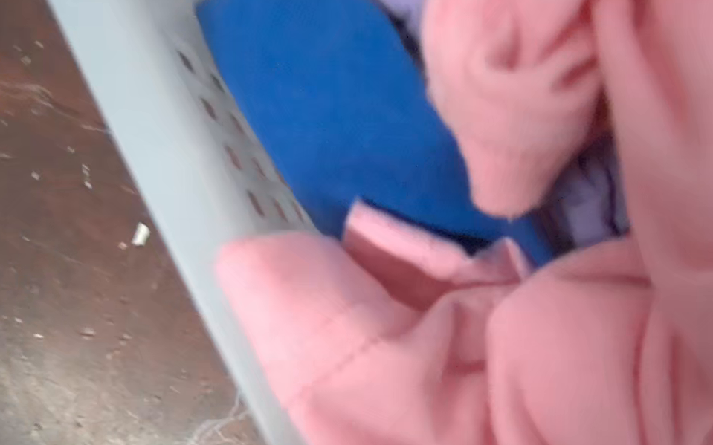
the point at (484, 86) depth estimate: 8.2 centimeters
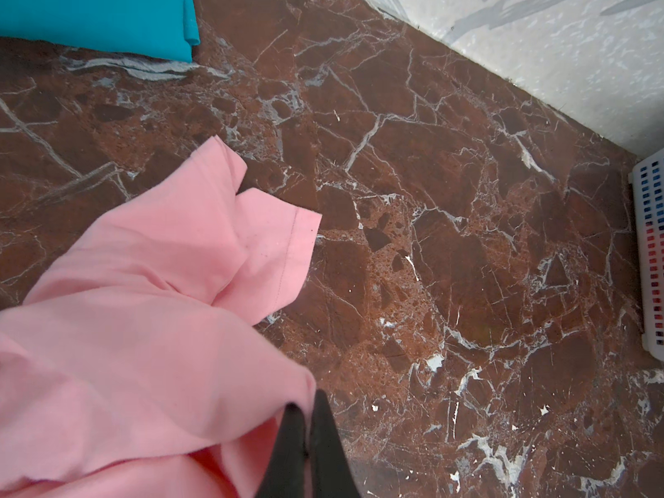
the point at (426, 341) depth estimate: 29.2 centimeters
